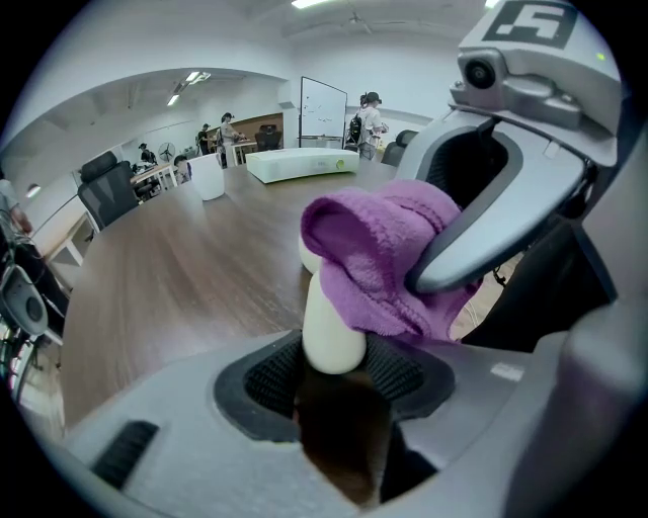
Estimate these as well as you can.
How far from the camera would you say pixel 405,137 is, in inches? 39.8 inches
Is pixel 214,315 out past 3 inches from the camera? yes
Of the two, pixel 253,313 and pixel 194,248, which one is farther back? pixel 194,248
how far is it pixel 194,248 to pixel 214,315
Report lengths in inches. 4.7 inches
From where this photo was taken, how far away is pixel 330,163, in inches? 16.4 inches
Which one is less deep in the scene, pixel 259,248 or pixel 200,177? pixel 259,248
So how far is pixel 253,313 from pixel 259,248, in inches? 3.4 inches
